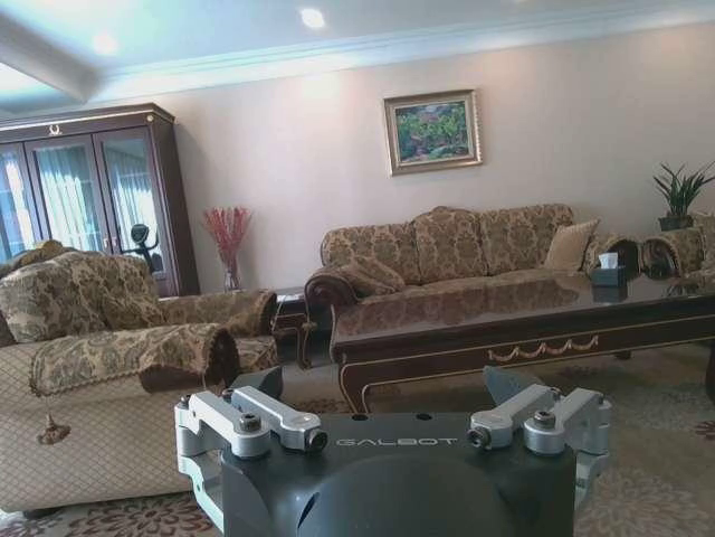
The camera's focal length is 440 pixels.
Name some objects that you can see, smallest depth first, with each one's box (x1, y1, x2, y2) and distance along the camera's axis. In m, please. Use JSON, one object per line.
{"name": "patterned rug", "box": [0, 346, 715, 537], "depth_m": 1.424}
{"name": "floral sofa", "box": [0, 242, 277, 511], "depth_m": 1.436}
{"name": "black tissue box", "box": [591, 265, 627, 288], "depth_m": 2.095}
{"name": "wooden side table", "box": [273, 288, 314, 369], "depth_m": 3.066}
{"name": "beige throw pillow", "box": [339, 255, 406, 296], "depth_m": 3.078}
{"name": "beige throw pillow", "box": [544, 219, 600, 271], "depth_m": 3.218}
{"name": "dark wooden cabinet", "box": [0, 104, 199, 295], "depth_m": 3.397}
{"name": "floral sofa", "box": [305, 204, 639, 335], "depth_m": 3.532}
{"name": "glass vase", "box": [225, 261, 241, 292], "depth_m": 3.637}
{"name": "green potted plant", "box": [654, 161, 715, 232], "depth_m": 3.646}
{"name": "red dried flower bouquet", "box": [203, 207, 251, 291], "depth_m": 3.711}
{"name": "framed painting", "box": [384, 90, 482, 175], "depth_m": 3.753}

